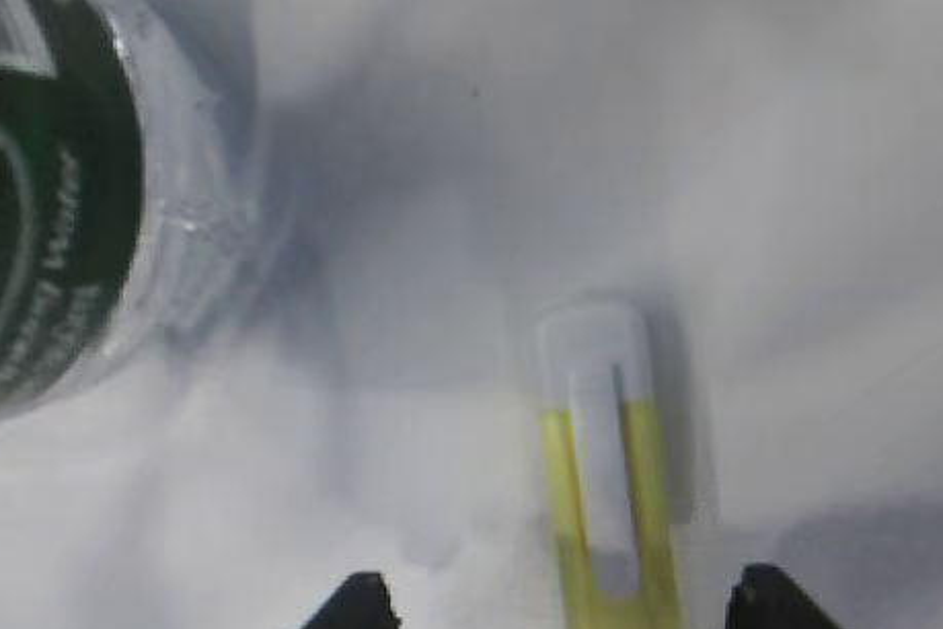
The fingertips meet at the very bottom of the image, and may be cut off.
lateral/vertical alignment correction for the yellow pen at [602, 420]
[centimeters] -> 0.7 to the right and 1.8 up
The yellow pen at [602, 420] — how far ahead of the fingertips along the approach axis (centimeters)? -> 1.2
